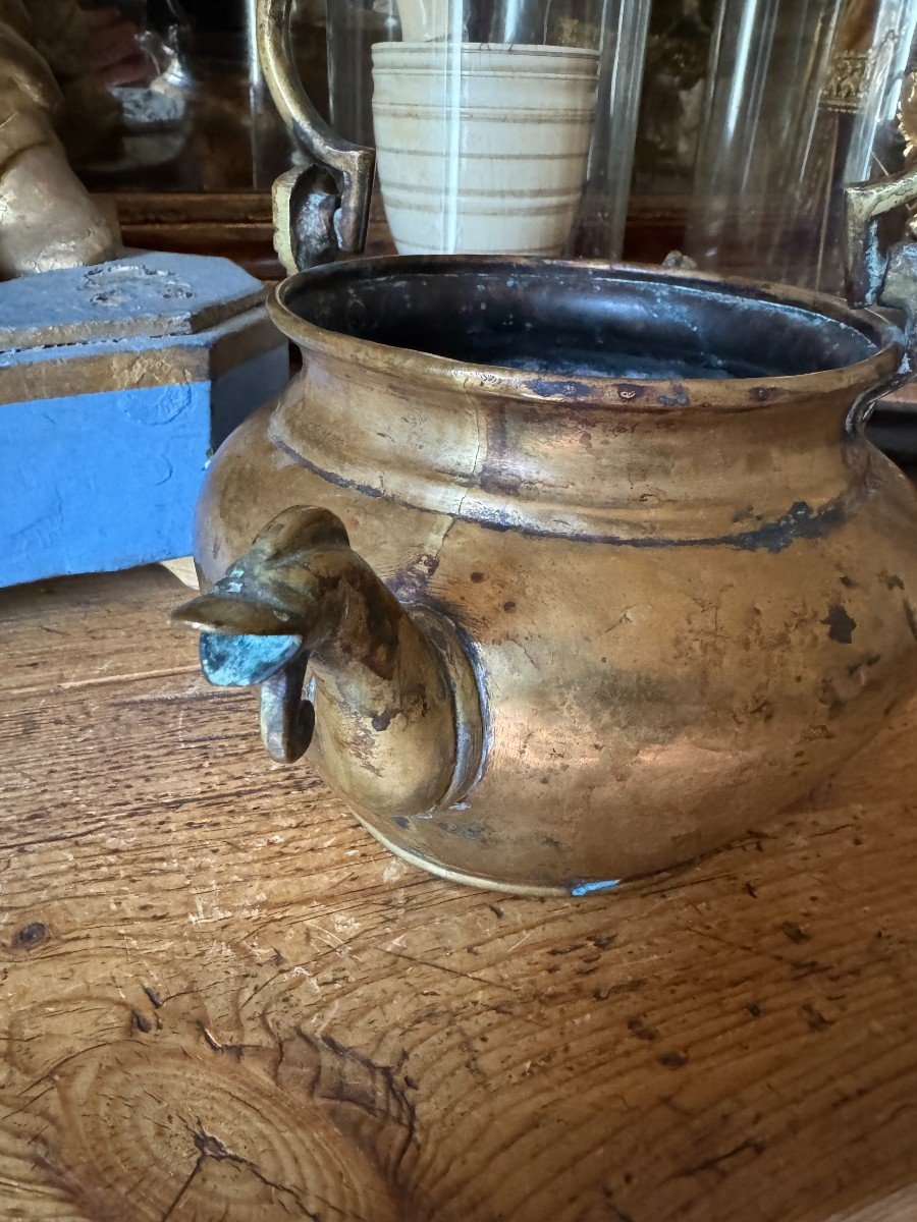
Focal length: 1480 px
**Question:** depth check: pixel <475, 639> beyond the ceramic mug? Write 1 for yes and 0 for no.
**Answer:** 0

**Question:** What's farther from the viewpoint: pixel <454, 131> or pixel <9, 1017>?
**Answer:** pixel <454, 131>

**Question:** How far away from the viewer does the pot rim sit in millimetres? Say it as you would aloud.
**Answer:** three hundred twenty-two millimetres

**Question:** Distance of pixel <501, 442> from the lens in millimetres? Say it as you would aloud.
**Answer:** three hundred forty-three millimetres

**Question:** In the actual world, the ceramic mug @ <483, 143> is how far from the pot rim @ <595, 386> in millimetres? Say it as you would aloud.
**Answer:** three hundred sixty millimetres

